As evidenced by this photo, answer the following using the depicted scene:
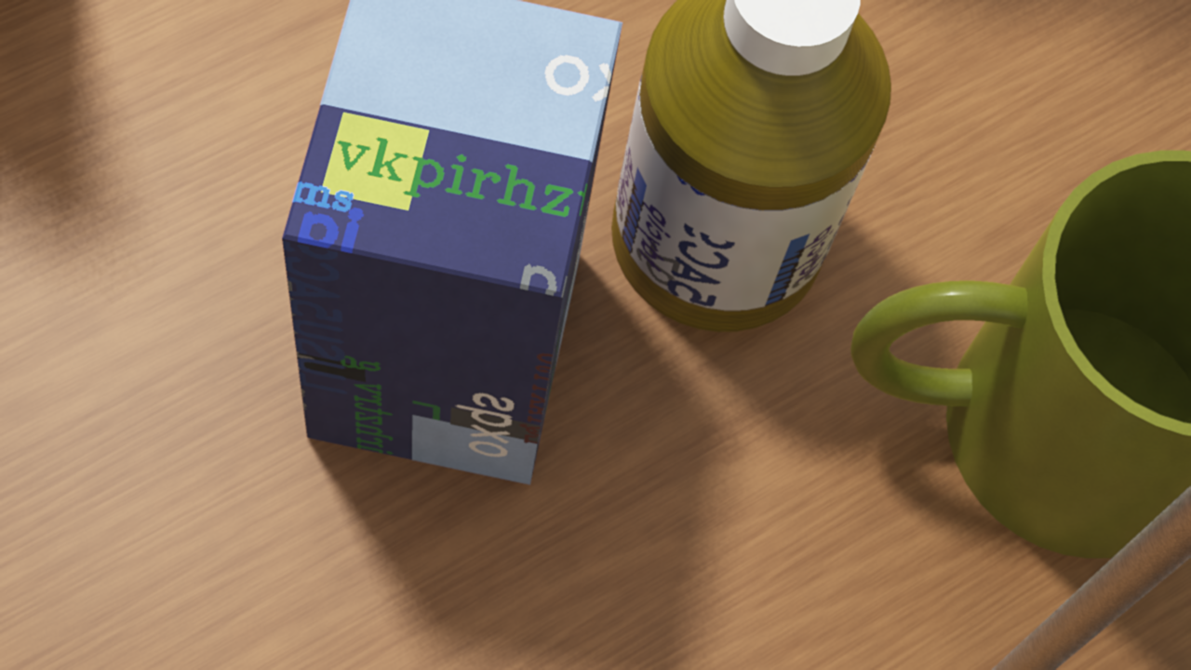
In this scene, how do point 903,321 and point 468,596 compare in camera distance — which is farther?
point 468,596

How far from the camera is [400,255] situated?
42.8 cm

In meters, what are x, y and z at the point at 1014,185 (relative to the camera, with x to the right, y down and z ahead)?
(0.124, -0.044, 0.590)

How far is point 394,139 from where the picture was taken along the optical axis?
439mm

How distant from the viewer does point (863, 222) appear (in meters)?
0.580

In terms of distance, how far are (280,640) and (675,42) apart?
7.25 inches

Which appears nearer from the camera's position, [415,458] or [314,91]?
[415,458]

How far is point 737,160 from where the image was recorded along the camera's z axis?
18.90 inches

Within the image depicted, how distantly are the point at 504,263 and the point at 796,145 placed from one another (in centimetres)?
8.9

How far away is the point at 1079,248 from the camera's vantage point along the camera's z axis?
1.741ft

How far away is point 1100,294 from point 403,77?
223 mm

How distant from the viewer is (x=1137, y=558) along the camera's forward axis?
0.392 meters

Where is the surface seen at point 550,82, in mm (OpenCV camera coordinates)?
(-10, -57, 448)

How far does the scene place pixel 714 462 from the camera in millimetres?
546

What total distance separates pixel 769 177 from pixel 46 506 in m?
0.209

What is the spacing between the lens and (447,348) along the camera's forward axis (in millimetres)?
465

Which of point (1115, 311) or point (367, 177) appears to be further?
point (1115, 311)
